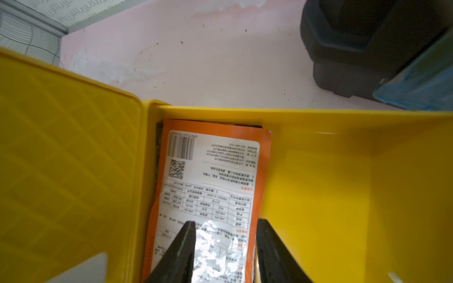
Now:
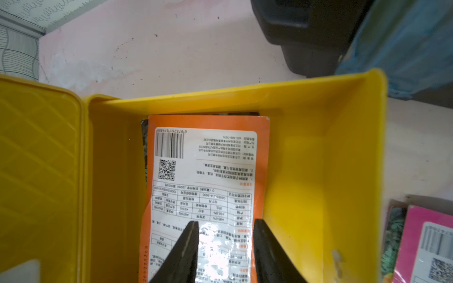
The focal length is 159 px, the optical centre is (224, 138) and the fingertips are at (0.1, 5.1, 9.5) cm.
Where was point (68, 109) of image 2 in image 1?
[133, 113]
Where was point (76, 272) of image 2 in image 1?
[126, 267]
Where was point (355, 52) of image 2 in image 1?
[404, 78]
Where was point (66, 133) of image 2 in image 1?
[130, 135]
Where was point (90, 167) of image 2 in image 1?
[142, 168]
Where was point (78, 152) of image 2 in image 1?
[137, 154]
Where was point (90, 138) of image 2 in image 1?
[145, 140]
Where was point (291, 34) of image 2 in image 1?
[341, 57]
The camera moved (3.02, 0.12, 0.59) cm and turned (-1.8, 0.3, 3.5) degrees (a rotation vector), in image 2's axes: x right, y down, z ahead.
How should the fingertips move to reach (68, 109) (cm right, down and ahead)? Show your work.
Same point in image 1: (133, 113)
Lens distortion: small
Corrected for the turn = (133, 113) rotated by (1.8, -0.3, -3.5) degrees = (130, 113)
Disparity in x = 130 - 68 = 62 px
Pixels from centre = 130 - 224 = -94 px
Depth = (focal length * move right - pixels from centre * move ahead) / disparity = (159 * 3.02 - (-94) * 0.59) / 62 = (480.18 - (-55.46)) / 62 = 535.64 / 62 = 8.6 cm
Right of the camera = (x - centre x) * depth / focal length = (68 - 224) * 8.6 / 159 = -8.4 cm
Down from the camera = (y - centre y) * depth / focal length = (109 - 138) * 8.6 / 159 = -1.6 cm
From the fingertips = (right, down, depth) - fingertips = (-8.4, -1.6, 8.6) - (0.1, 5.1, 9.5) = (-8.5, -6.7, -0.9) cm
If I closed now, would that point be between the fingertips? no
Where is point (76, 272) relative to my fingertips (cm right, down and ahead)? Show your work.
Same point in image 1: (126, 267)
Lens distortion: small
Corrected for the turn = (126, 267) rotated by (1.8, -0.3, -3.5) degrees = (135, 265)
Disparity in x = 135 - 76 = 59 px
Pixels from centre = 135 - 224 = -89 px
Depth = (focal length * move right - pixels from centre * move ahead) / disparity = (159 * 3.02 - (-89) * 0.59) / 59 = (480.18 - (-52.51)) / 59 = 532.69 / 59 = 9.0 cm
Right of the camera ≈ -8.4 cm
Down from the camera ≈ 7.1 cm
From the fingertips = (right, down, depth) - fingertips = (-8.4, 7.1, 9.0) - (0.1, 5.1, 9.5) = (-8.5, 2.0, -0.5) cm
If I closed now, would that point be between the fingertips? no
